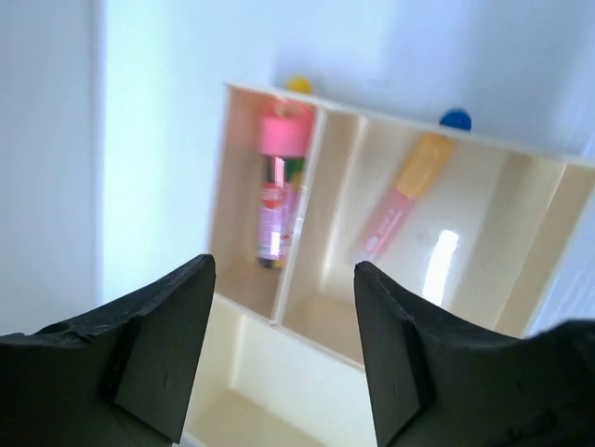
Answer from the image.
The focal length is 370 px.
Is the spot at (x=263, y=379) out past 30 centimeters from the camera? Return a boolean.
True
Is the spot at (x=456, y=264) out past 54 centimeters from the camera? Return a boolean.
False
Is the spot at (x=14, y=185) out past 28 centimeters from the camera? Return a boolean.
True
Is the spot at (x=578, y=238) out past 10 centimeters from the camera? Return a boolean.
True
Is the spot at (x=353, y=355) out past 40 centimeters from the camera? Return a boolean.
False
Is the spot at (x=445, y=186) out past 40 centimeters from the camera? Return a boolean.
False
